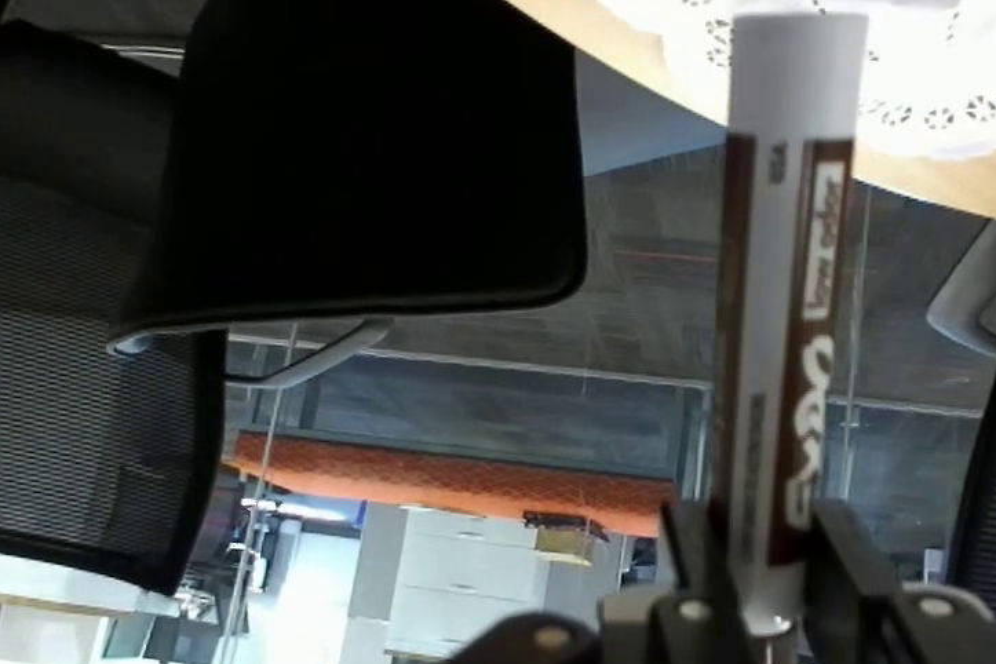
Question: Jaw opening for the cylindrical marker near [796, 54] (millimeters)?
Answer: Best guess: 17 millimeters.

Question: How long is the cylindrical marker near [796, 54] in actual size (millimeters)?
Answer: It comes to about 90 millimeters.

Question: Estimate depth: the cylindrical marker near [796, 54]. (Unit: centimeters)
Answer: It's roughly 13 centimeters from the lens.

